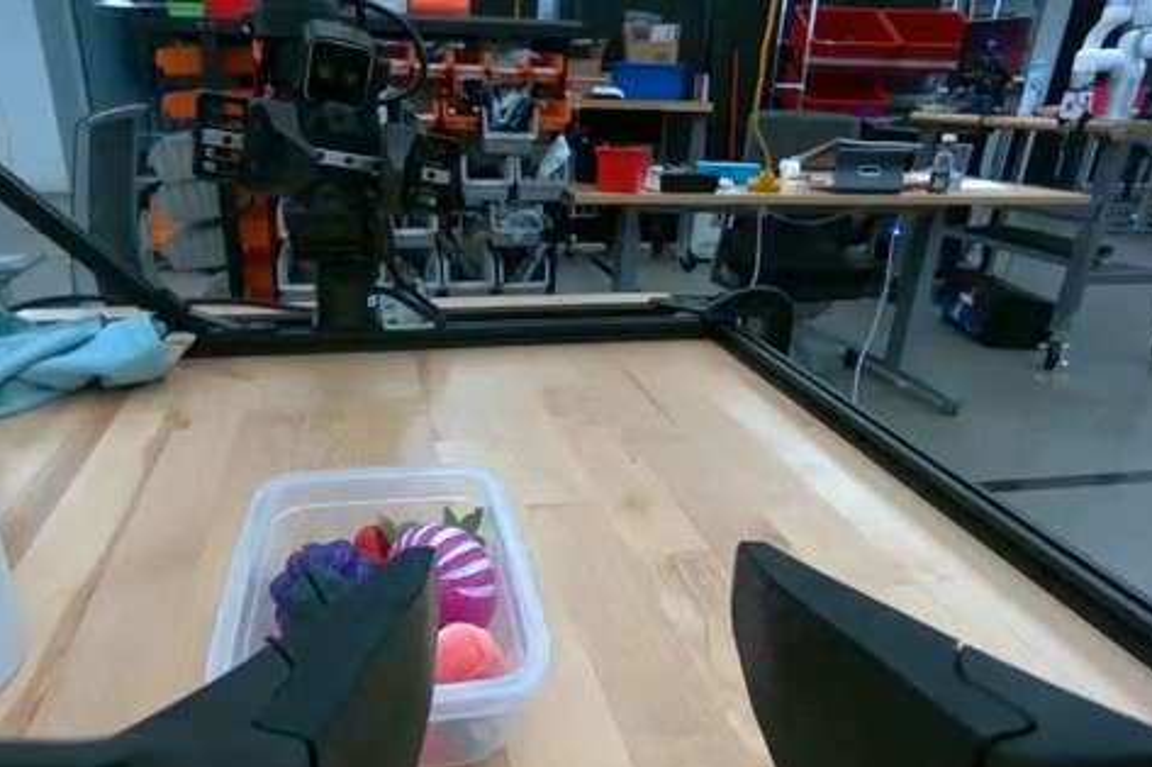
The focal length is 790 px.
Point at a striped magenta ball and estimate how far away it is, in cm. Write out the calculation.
Location: (468, 575)
Opposite edges: (418, 526), (488, 622)
Apparent size = √((488 − 418)² + (622 − 526)²) = 119 px
True size ≈ 5.3 cm
Depth = focal length × true size ÷ apparent size = 790 × 5.3 ÷ 119 = 35.2 cm
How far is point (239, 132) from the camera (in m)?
0.523
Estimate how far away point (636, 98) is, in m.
4.265
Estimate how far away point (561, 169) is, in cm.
252.8
